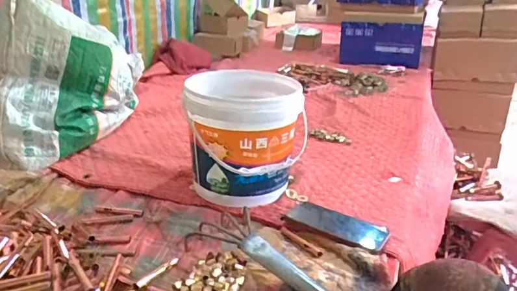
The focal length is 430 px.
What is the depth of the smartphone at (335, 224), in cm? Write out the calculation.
Edge pixels: (288, 210), (386, 242)
True size across the line of sight ~ 16.7 cm
Size in pixels = sqrt((386 - 288)**2 + (242 - 210)**2) = 103 px
Distance from the camera = focal length * true size / size in pixels = 430 * 16.7 / 103 = 69.7 cm
